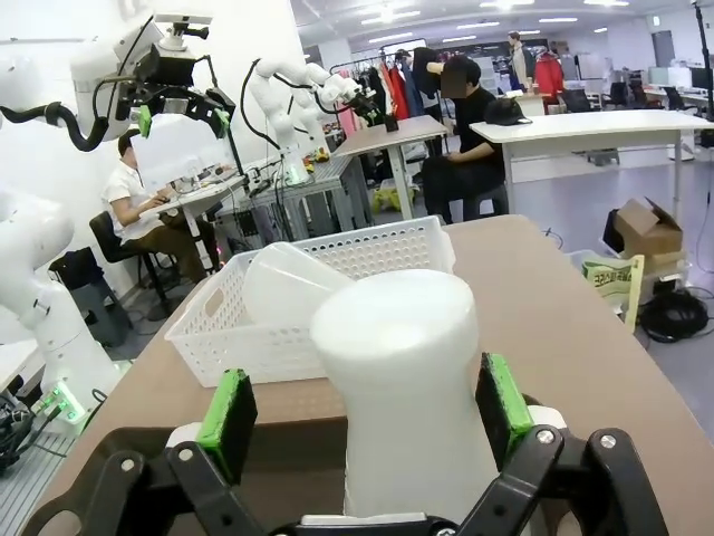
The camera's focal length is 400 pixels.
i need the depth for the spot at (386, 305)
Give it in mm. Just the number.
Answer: 124
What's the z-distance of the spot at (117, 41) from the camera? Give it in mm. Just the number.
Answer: 409
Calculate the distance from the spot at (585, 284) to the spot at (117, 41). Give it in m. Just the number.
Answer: 0.671
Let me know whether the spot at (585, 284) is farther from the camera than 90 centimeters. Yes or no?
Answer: No
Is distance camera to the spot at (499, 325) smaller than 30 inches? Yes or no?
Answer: Yes
